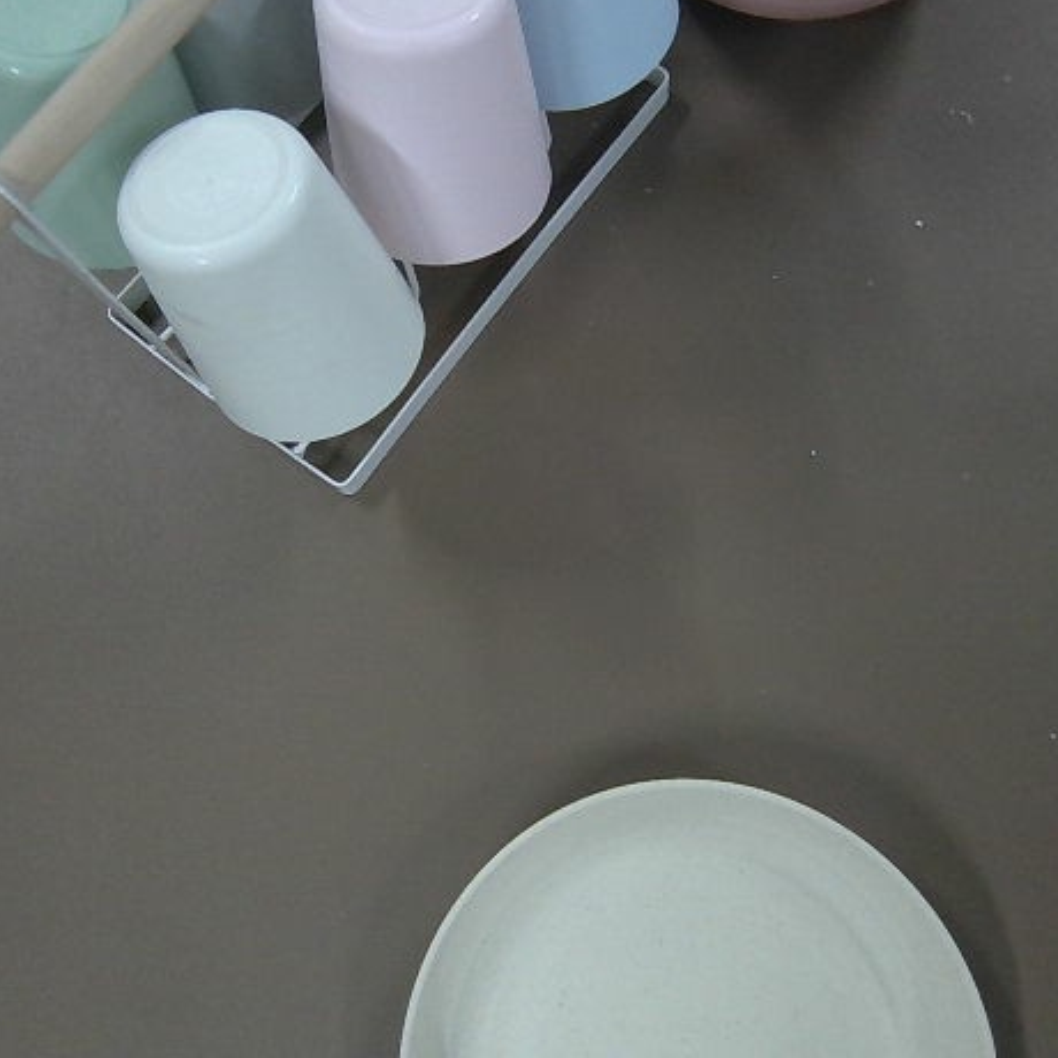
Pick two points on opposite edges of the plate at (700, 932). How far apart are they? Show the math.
Physical size ~ 17.1 cm
Opposite edges: (445, 918), (939, 918)
Size in the image = 939 - 445 = 494 px
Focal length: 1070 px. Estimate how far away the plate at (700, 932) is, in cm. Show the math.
Depth = focal length * physical size / size in the image = 1070 * 17.1 / 494 = 37.0 cm
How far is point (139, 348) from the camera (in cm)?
45.8
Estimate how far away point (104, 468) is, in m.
0.445
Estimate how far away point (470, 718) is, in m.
0.413
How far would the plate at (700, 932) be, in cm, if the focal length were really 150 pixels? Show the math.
Depth = focal length * physical size / size in the image = 150 * 17.1 / 494 = 5.2 cm
